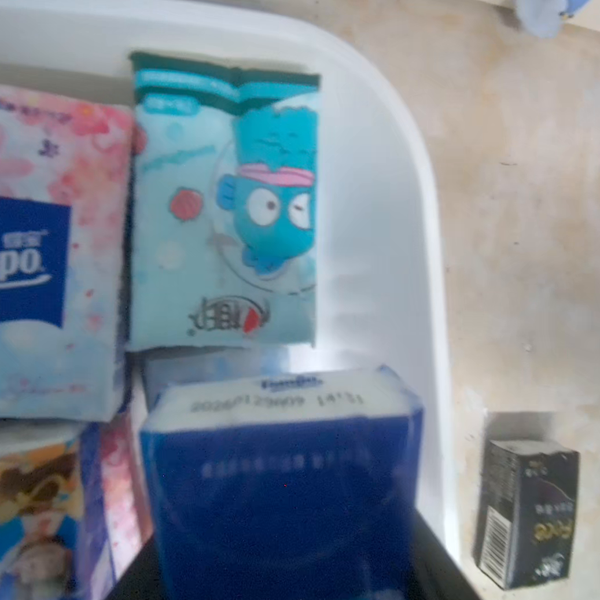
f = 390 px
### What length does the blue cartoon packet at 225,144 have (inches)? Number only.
2.8

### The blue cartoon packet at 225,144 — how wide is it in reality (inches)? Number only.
1.9

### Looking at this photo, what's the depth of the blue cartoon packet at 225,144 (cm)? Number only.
10.6

